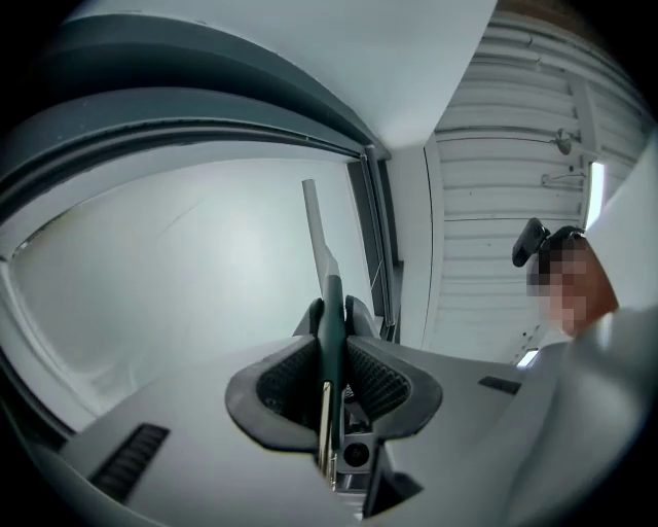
Who's closer to the camera, the point at (275, 165) or the point at (439, 192)?

Of the point at (275, 165) and the point at (439, 192), the shallower in depth is the point at (275, 165).

Camera distance of the point at (460, 265)? Round it.

Seen from the camera, the point at (460, 265) lies at a depth of 1.33m.

Which is nearer to us in this shot, the point at (464, 342) or the point at (322, 308)?

Of the point at (464, 342) and the point at (322, 308), the one in front from the camera's view is the point at (322, 308).

For this image, determine the depth of the point at (382, 162). Round it.

The estimated depth of the point at (382, 162) from the camera is 1.01m.

Range to the point at (238, 199)? Round it.

Relative to the camera, the point at (238, 199) sits at a depth of 0.20m.

Please give distance of the point at (460, 265) from the point at (439, 192). Round it.

The segment joining the point at (460, 265) and the point at (439, 192) has a length of 0.82m.

What is the direct line distance between the point at (275, 165) and the point at (382, 162)? Round it.

The point at (382, 162) lies at a distance from the point at (275, 165) of about 1.08m.

